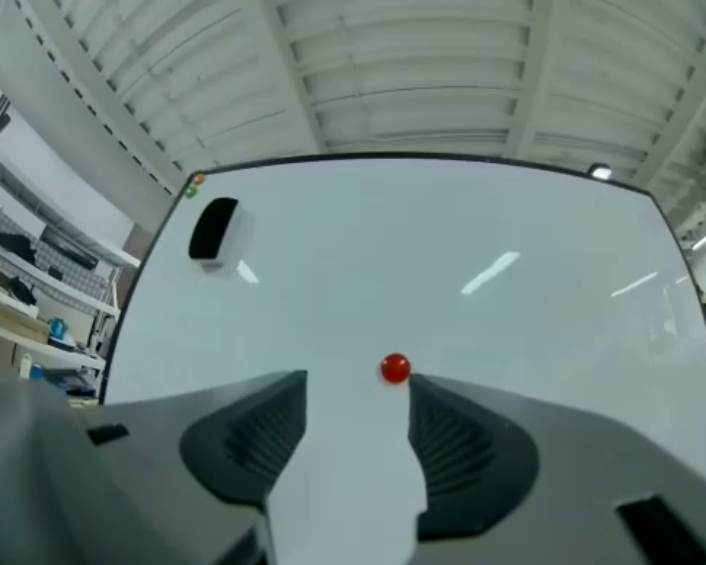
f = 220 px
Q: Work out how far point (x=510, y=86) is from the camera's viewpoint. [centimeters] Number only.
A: 93.4
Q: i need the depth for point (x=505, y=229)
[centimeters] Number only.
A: 27.0
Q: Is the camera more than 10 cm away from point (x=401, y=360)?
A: Yep.
